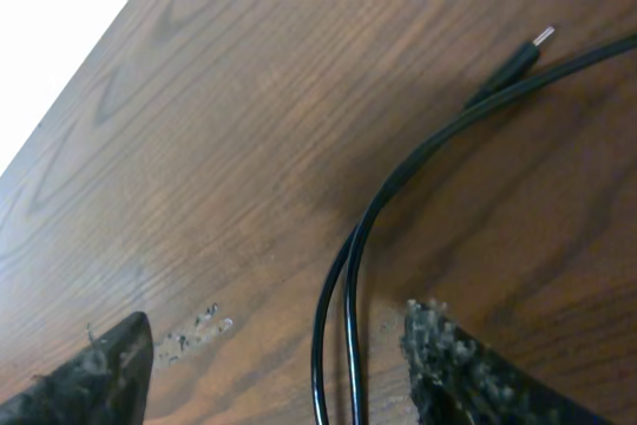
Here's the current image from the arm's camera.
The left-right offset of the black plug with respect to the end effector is 86 mm to the right.
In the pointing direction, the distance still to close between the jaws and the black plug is 67 mm.
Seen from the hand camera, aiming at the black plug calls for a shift up.
